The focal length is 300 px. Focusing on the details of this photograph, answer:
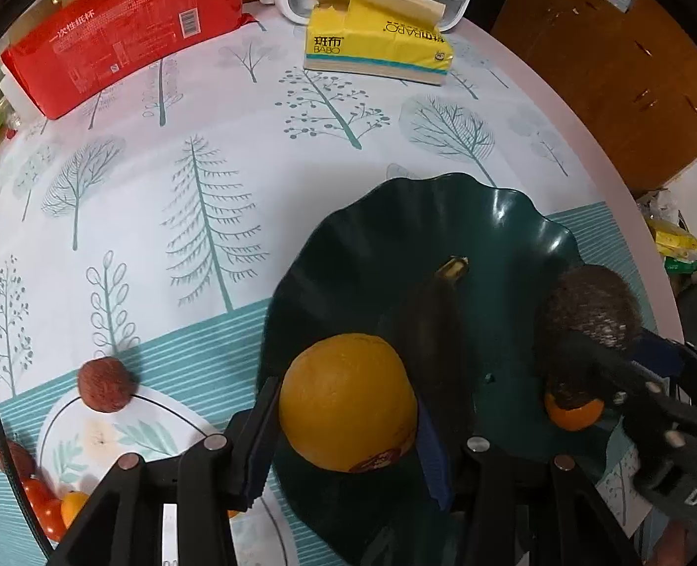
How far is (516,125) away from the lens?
248 millimetres

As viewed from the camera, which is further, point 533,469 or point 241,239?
point 241,239

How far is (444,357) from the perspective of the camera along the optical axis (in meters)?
0.124

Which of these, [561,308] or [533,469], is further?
[561,308]

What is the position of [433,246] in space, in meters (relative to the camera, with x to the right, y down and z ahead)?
(0.049, -0.022, 0.171)

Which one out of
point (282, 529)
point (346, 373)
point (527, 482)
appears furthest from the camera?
point (282, 529)

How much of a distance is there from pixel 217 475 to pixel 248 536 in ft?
0.334

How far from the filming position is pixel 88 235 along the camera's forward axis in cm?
15.7

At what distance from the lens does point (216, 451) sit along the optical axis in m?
0.066

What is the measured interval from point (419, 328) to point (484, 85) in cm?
31.0

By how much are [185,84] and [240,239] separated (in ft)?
0.656

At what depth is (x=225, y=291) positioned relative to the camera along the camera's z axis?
0.157 meters

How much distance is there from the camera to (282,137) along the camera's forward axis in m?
0.199

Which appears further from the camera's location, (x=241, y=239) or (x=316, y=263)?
(x=241, y=239)

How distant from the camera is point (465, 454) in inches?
2.63

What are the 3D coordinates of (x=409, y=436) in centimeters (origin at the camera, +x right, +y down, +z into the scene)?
(2.2, 5.4, 9.7)

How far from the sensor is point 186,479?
0.180 feet

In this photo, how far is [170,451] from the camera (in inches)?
4.86

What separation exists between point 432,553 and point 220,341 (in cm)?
16.1

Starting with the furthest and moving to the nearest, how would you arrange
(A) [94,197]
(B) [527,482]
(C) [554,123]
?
(C) [554,123] > (A) [94,197] > (B) [527,482]

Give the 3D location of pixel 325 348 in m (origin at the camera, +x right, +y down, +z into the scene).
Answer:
(-0.008, 0.023, 0.107)

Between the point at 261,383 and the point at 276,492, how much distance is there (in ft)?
0.209

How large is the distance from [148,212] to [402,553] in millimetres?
251
